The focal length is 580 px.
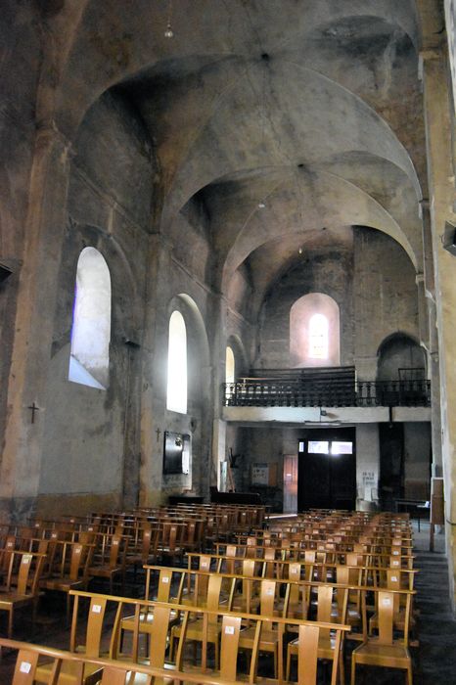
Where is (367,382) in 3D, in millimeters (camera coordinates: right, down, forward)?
(5090, 1447, 21125)

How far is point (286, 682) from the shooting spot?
3.63 m

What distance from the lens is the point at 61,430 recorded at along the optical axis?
39.9ft

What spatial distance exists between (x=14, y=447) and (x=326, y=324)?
1886cm

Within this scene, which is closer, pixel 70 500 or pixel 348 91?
pixel 70 500

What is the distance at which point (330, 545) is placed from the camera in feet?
24.2

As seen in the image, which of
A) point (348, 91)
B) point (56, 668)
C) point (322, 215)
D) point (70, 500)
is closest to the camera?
point (56, 668)

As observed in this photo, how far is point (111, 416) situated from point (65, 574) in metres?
7.13

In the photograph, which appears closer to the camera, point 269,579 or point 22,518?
point 269,579

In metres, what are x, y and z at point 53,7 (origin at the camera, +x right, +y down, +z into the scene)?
(-3.52, -6.76, 11.66)

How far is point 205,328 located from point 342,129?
8.14 m

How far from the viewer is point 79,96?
12203mm

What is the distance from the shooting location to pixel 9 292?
10.7 metres

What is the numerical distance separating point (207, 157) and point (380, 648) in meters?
15.5

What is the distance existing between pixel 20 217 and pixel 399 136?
9.22m

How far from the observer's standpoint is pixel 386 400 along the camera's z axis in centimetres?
2183

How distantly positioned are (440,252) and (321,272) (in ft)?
59.9

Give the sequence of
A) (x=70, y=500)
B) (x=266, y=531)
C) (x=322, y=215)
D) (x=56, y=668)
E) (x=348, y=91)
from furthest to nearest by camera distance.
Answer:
(x=322, y=215), (x=348, y=91), (x=70, y=500), (x=266, y=531), (x=56, y=668)

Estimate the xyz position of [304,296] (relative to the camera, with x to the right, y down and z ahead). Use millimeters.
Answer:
(3586, -2124, 27016)

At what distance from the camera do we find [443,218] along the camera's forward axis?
29.5 ft

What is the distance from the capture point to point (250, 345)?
2645 centimetres

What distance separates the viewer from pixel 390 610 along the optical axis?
4438 mm
